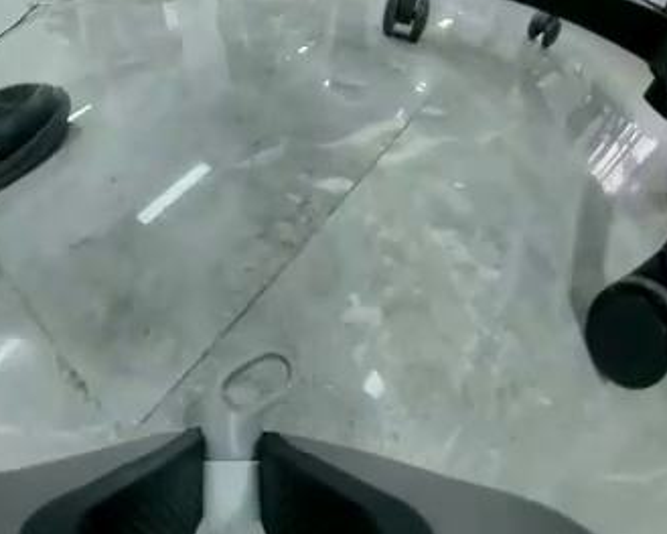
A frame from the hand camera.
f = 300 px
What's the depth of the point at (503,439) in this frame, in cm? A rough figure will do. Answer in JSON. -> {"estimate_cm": 15}
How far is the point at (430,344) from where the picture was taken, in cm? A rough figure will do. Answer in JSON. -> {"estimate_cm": 17}
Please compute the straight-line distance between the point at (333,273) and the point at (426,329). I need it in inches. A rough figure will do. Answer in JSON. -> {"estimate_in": 2}
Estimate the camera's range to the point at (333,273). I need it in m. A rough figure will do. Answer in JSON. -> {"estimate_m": 0.18}
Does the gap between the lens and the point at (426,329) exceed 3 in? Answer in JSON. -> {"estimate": true}
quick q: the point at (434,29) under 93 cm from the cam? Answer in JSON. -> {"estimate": true}
